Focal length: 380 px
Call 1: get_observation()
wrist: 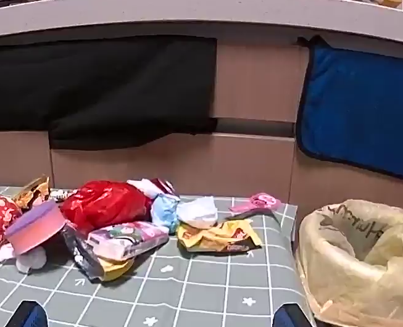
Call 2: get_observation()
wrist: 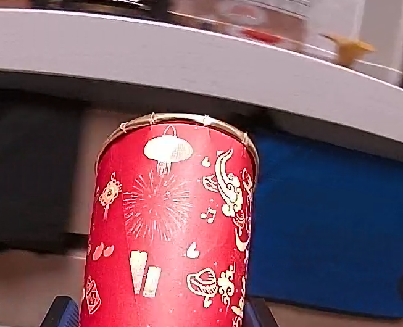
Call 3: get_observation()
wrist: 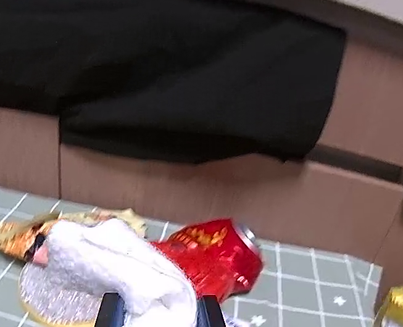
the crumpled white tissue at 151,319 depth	0.10 m.
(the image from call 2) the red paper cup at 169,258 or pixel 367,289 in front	The red paper cup at 169,258.
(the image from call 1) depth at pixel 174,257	0.47 m.
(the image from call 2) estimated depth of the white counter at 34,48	0.28 m.
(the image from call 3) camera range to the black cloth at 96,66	0.38 m.
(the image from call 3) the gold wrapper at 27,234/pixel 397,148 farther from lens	Pixel 397,148.
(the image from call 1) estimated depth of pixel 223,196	0.66 m.
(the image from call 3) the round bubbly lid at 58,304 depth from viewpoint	0.30 m.
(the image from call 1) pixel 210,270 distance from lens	0.44 m.
